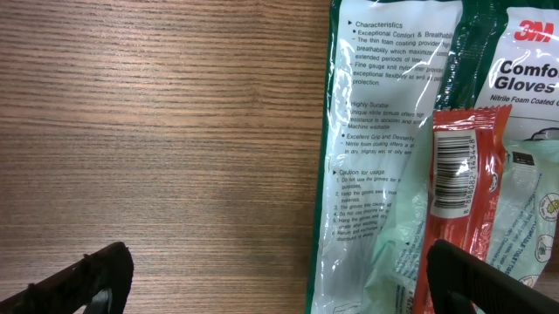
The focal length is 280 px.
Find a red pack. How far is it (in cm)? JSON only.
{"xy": [468, 148], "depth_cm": 9.9}
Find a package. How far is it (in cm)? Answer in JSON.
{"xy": [390, 35], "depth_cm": 12.3}
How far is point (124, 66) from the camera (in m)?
0.135
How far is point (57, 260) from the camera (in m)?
0.160
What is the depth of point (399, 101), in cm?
13.0
